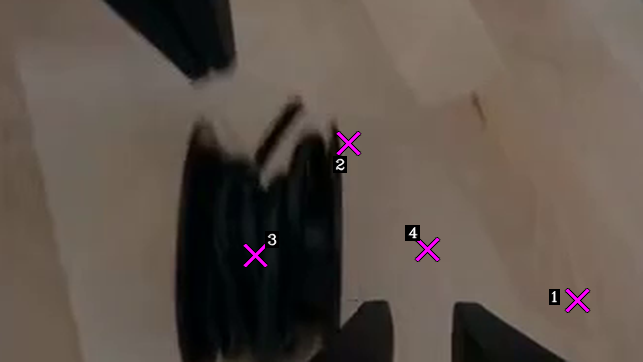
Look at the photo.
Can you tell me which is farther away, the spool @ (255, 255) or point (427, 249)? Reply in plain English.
For the spool @ (255, 255) versus point (427, 249), the deeper object is point (427, 249).
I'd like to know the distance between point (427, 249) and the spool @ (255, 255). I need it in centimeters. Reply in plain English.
The actual distance between point (427, 249) and the spool @ (255, 255) is close to 8.1 cm.
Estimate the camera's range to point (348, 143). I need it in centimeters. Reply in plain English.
The camera sees point (348, 143) at a depth of 22.2 cm.
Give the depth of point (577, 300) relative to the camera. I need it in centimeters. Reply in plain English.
From the lens, point (577, 300) is about 19.4 cm away.
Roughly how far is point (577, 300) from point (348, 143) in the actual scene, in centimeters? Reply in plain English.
The vector from point (577, 300) to point (348, 143) has a length of 9.2 cm.
